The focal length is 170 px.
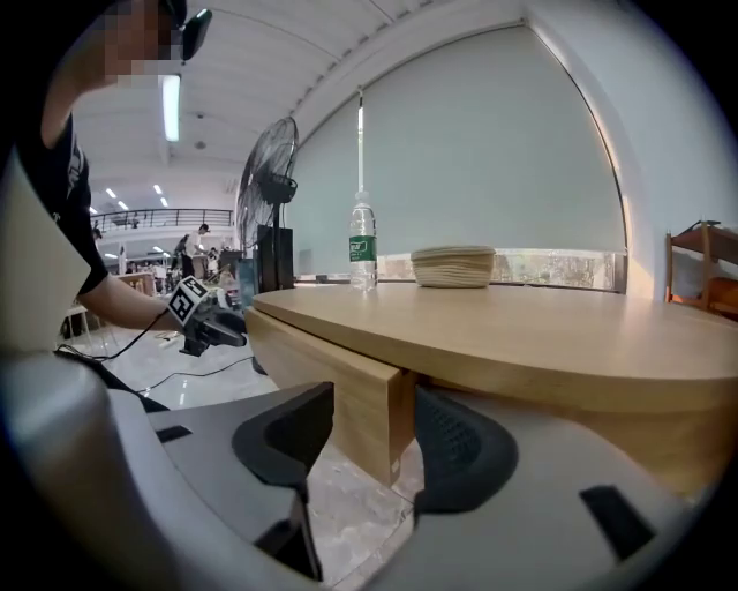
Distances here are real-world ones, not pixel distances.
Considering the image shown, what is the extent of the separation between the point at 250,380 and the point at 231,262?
3587mm

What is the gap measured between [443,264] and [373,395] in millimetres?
370

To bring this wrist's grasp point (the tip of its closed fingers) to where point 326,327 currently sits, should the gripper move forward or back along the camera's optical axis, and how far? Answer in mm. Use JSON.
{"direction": "forward", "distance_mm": 30}

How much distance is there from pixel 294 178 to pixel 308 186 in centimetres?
63.7

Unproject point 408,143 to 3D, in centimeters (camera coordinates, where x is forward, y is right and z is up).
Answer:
(112.3, 29.3, 120.8)

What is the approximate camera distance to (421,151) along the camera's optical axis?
1071mm

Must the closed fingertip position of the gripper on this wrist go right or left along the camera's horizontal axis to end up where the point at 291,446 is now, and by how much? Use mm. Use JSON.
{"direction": "left", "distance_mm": 31}

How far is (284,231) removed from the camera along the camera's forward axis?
189.1 cm

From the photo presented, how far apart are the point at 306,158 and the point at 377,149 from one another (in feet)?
5.053

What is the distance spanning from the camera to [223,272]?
2.550 meters

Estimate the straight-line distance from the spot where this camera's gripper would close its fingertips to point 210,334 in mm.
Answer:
395

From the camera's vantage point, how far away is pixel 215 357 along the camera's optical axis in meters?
0.988

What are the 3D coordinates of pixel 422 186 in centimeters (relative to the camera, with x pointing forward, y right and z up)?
(111.8, 36.5, 78.5)

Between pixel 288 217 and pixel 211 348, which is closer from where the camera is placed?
pixel 211 348

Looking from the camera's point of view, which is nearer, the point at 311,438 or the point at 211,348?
the point at 311,438

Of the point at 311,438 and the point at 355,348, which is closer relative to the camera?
the point at 311,438

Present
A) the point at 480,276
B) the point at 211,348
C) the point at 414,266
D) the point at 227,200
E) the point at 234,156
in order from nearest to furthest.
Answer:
the point at 480,276 → the point at 414,266 → the point at 211,348 → the point at 234,156 → the point at 227,200

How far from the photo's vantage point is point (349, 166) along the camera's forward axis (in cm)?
157.6

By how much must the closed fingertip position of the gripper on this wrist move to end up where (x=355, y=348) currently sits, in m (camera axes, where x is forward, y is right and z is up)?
(0.008, -0.004, 0.017)

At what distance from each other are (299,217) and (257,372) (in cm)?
223.2

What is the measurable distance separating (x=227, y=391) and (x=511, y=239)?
169.3cm

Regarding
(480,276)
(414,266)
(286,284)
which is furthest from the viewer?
(286,284)

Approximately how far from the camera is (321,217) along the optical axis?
77.86 inches

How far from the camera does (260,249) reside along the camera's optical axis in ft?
5.727

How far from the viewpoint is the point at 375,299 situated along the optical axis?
0.262 meters

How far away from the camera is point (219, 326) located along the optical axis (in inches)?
12.00

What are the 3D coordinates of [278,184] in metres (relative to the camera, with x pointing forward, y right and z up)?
(0.896, -0.575, 0.684)
